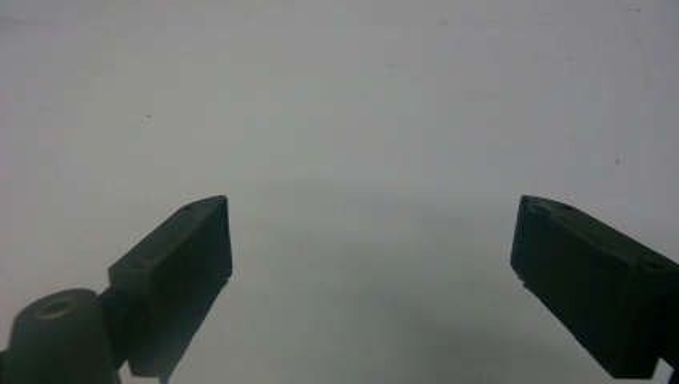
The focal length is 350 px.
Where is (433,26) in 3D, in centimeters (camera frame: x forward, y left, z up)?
(23.3, -6.3, 11.1)

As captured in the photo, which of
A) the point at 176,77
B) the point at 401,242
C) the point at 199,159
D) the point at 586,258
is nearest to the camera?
the point at 586,258

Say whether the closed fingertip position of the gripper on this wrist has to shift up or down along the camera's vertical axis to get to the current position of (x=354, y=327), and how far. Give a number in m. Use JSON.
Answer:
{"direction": "down", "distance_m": 0.048}

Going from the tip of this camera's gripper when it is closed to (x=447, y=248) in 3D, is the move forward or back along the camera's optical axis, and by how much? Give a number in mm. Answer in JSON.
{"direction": "forward", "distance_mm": 39}

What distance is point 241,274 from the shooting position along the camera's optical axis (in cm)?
15.7

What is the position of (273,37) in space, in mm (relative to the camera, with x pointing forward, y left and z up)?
(250, 47, 111)

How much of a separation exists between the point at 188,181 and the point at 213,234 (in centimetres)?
11.7

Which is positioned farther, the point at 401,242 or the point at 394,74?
the point at 394,74

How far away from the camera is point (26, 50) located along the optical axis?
289mm

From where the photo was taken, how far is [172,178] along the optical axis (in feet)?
0.631

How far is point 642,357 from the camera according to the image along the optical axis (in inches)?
2.46

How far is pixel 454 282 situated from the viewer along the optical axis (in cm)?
14.4

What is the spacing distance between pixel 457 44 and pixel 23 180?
279 millimetres

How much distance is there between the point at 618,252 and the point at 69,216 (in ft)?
0.767

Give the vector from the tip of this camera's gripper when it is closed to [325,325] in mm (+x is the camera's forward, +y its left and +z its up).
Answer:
(28, 14, -48)

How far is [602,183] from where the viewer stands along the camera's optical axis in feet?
0.519

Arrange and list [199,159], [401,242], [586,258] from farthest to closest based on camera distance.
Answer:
[199,159] → [401,242] → [586,258]

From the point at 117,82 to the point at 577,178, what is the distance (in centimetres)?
29.2

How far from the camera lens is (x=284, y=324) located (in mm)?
143

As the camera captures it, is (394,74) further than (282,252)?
Yes

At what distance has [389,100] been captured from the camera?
203 mm

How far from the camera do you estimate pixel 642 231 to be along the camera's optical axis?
0.145m

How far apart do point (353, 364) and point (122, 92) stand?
0.763ft

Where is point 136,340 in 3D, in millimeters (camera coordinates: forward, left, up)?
(63, 37, -27)

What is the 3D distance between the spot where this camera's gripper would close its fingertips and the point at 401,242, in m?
0.050

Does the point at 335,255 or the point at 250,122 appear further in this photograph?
the point at 250,122

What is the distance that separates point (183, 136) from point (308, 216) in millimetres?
99
